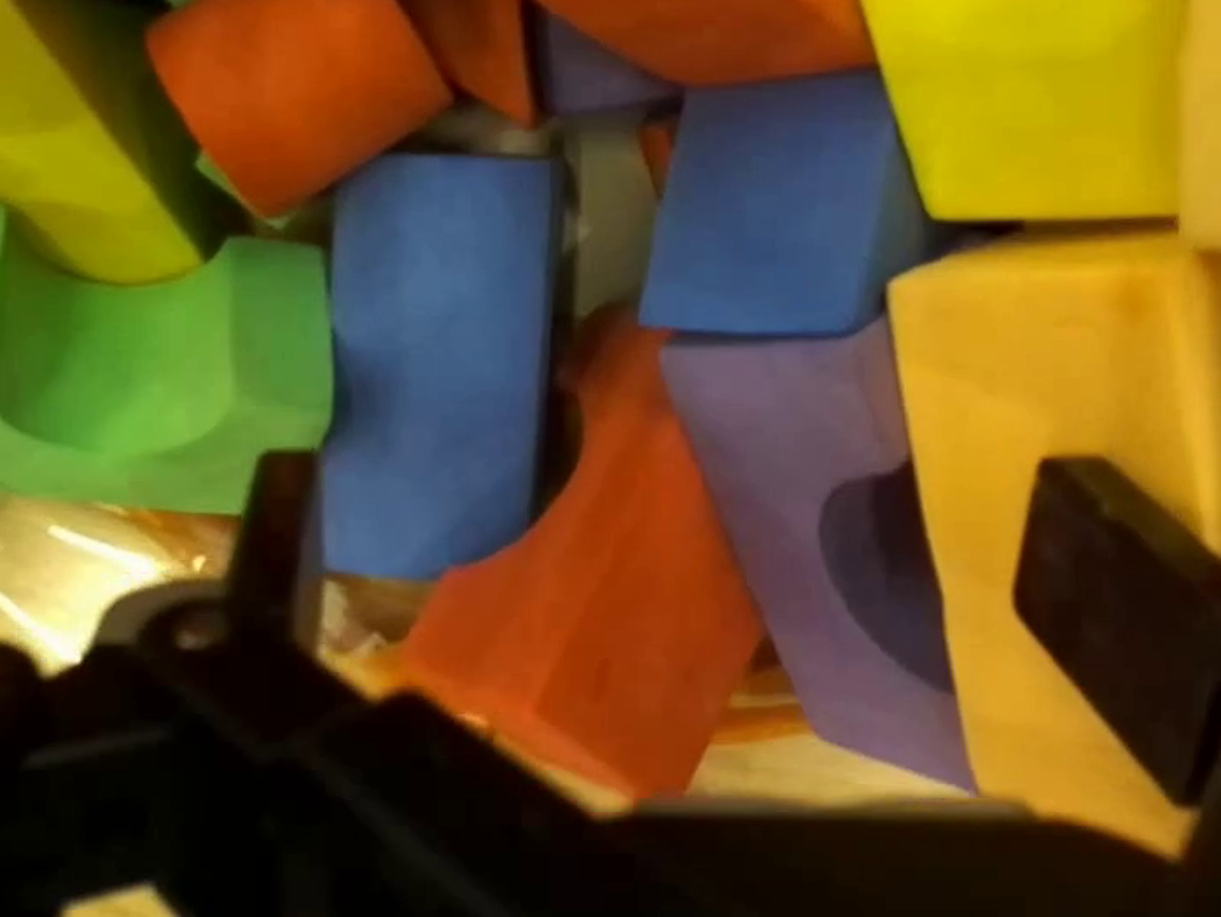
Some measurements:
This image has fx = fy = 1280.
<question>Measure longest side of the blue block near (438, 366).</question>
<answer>6.7 cm</answer>
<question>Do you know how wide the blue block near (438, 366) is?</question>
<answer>3.4 cm</answer>
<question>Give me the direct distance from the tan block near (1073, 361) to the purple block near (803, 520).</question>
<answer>4.8 cm</answer>
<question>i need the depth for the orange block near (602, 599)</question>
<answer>19.2 cm</answer>
